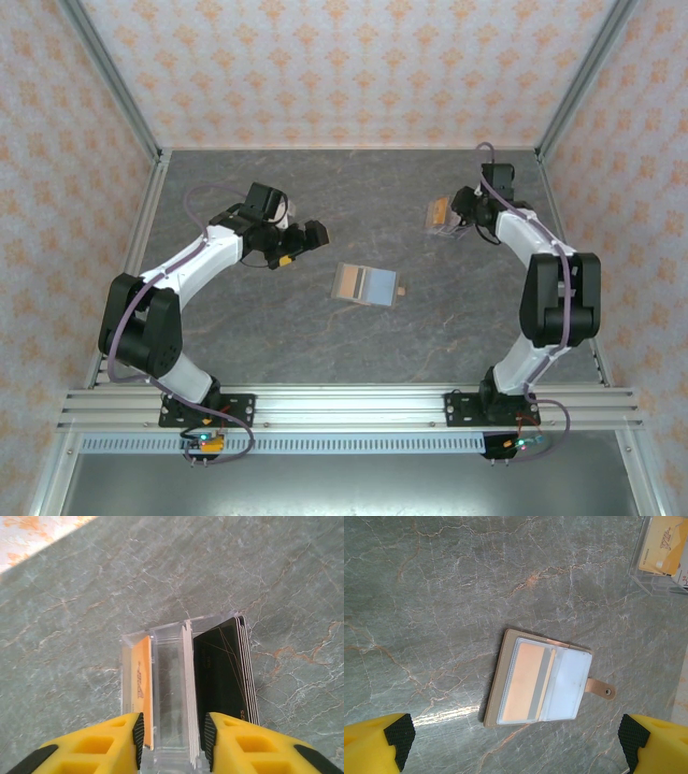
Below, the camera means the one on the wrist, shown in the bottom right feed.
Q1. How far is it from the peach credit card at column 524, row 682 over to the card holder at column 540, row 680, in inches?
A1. approx. 0.9 in

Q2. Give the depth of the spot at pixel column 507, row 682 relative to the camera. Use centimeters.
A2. approx. 21.8 cm

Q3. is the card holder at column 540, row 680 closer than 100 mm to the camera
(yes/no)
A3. no

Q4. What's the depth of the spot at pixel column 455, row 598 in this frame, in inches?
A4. approx. 7.0 in

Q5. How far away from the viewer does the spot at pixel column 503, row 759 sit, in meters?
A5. approx. 0.246 m

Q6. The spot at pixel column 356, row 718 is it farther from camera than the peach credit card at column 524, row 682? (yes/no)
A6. no

